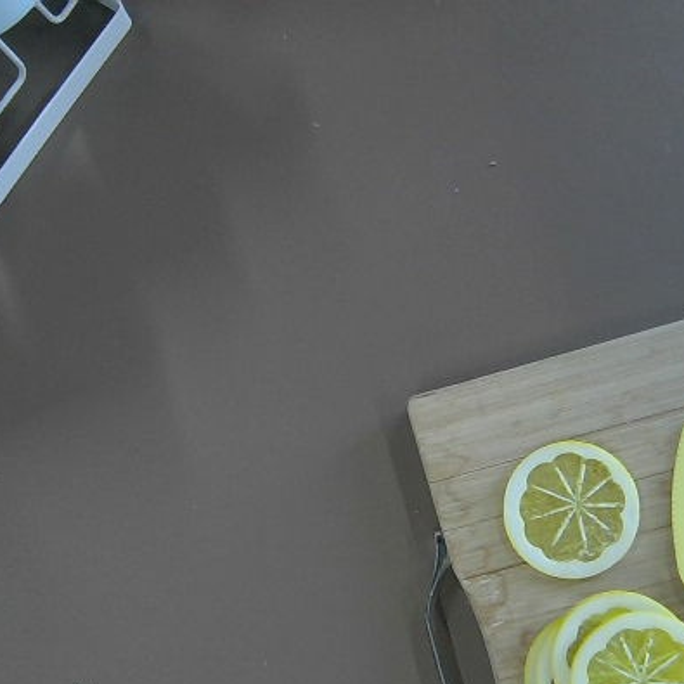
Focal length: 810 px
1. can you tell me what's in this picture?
a wooden board with a metal handle and lemon slices on it sits at the lower right of a grey-brown surface, with part of a white rack-like frame in the top left corner.
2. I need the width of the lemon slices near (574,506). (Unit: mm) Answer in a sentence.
The true width of the lemon slices near (574,506) is 58 mm.
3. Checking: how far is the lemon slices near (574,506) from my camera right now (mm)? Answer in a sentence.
The photo places the lemon slices near (574,506) at a depth of 346 mm.
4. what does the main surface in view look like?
it's a plain, smooth grey-brown surface, like a tabletop or counter.
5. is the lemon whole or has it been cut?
at least some of it has been cut into round slices.
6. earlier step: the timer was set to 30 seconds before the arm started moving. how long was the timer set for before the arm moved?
it was set for 30 seconds.
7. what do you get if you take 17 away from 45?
45 minus 17 is 28.
